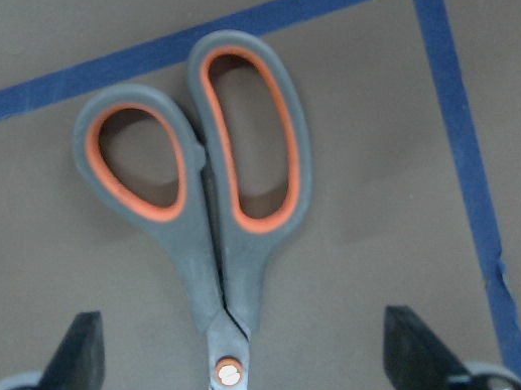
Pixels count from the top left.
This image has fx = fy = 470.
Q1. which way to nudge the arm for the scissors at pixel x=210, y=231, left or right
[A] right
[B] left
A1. [B] left

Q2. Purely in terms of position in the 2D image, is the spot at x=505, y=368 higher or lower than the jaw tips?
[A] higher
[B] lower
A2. [B] lower

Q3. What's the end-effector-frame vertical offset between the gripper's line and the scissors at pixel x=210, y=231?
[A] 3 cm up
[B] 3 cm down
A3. [A] 3 cm up

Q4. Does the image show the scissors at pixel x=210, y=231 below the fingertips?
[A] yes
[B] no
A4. [B] no

